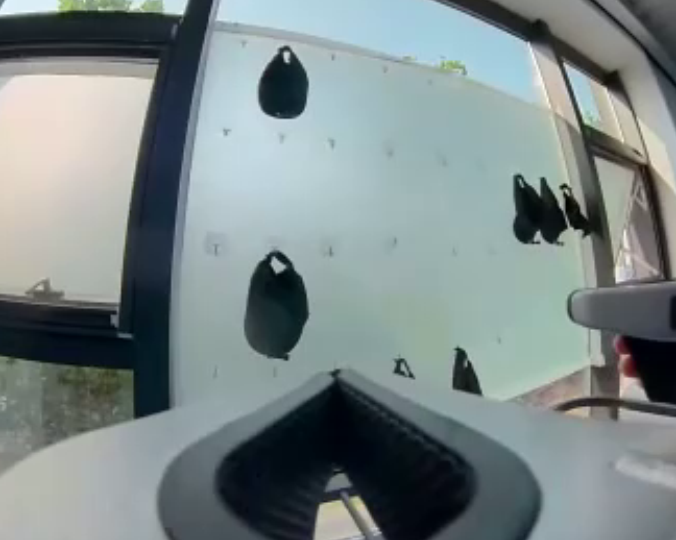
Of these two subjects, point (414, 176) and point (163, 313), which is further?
point (414, 176)

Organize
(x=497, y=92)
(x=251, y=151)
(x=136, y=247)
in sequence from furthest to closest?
(x=497, y=92), (x=251, y=151), (x=136, y=247)

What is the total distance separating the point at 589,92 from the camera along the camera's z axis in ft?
5.237

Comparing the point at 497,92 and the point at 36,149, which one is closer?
the point at 36,149

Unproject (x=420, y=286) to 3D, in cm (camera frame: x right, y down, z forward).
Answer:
(24.6, 5.3, 93.8)

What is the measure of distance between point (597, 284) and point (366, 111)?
4.138 ft

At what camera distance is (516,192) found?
1.127 m

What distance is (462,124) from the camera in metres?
1.068

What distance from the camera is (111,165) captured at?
2.289 ft

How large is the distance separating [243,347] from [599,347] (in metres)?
1.467

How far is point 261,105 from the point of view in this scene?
2.681 ft

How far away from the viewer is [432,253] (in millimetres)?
964

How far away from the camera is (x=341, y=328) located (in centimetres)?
84.6

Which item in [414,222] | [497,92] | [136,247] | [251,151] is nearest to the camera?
[136,247]

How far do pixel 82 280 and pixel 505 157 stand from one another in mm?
1469

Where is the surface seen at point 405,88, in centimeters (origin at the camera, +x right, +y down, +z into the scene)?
(24.9, -64.1, 99.6)

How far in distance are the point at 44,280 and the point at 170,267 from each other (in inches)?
14.61

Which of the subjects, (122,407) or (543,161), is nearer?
(122,407)

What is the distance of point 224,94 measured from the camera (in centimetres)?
78.1

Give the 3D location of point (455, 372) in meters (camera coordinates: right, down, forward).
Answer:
(0.359, 0.320, 0.941)

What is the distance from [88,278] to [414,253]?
89.0 centimetres

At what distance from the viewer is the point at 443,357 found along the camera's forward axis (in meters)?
0.945

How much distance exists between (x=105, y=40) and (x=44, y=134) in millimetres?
331
